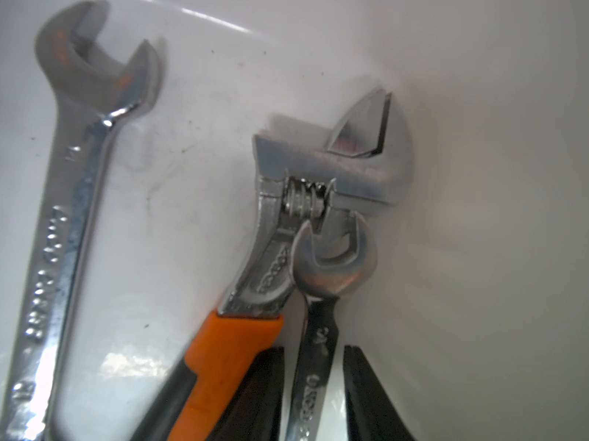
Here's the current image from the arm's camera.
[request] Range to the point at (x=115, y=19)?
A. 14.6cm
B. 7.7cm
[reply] B
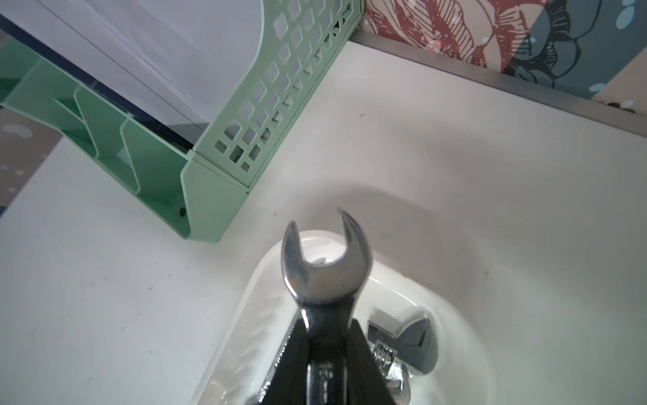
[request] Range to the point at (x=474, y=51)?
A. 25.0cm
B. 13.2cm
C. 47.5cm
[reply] A
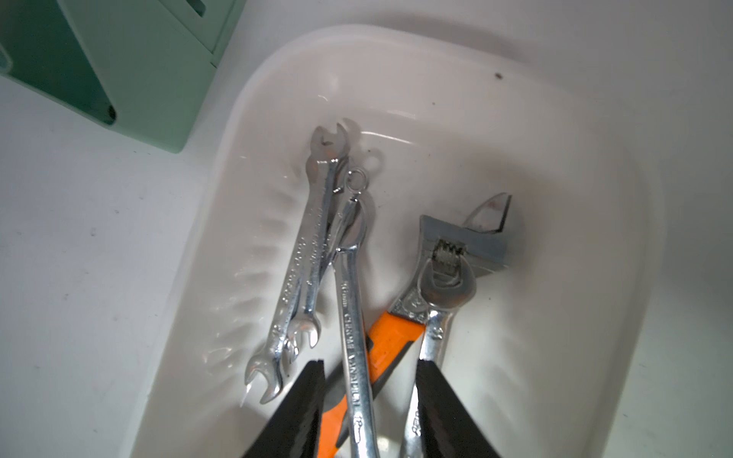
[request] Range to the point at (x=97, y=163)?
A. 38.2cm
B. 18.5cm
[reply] B
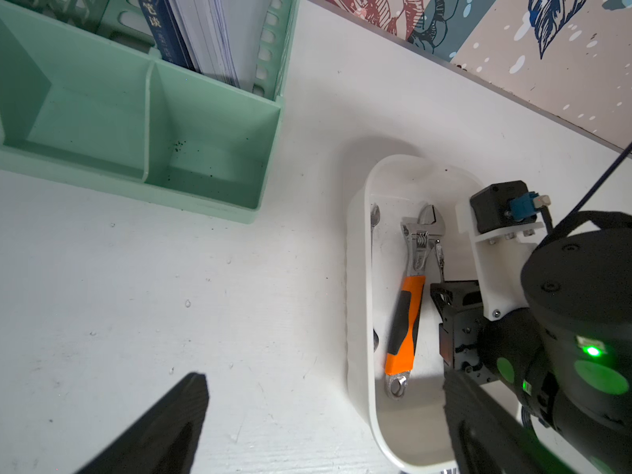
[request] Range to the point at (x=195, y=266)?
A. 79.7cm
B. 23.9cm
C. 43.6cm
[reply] B
